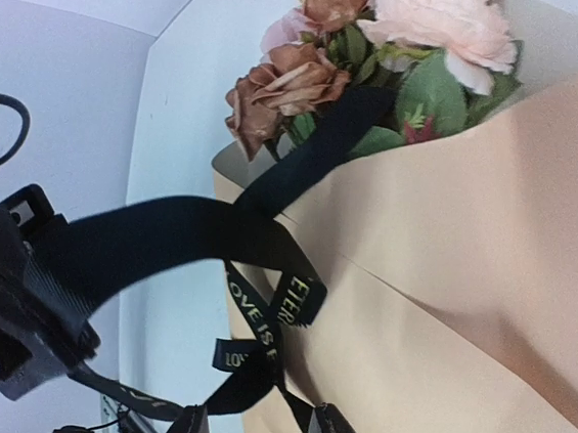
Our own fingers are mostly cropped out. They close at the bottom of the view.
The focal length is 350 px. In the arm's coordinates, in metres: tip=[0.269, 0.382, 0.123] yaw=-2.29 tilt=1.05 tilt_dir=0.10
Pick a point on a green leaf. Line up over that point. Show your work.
Green leaf: at (432, 88)
Where the gripper would land: (395, 377)
Error right in the picture ≈ 0.031 m
Error up in the picture ≈ 0.127 m
Picture right, in the arm's axes = (cos(yaw), sin(yaw)) = (cos(-2.29), sin(-2.29)) = (-0.659, -0.752)
Picture up, in the arm's axes = (-sin(yaw), cos(yaw)) = (0.752, -0.659)
Move = error right · picture right + error up · picture up = 0.031 · (-0.659, -0.752) + 0.127 · (0.752, -0.659) = (0.075, -0.107) m
Goal = tip + move = (0.269, 0.382) + (0.075, -0.107) = (0.344, 0.275) m
Distance to move = √(0.075² + (-0.107)²) = 0.131 m
Lined up already (within 0.02 m)? 0.131 ≥ 0.02, so no
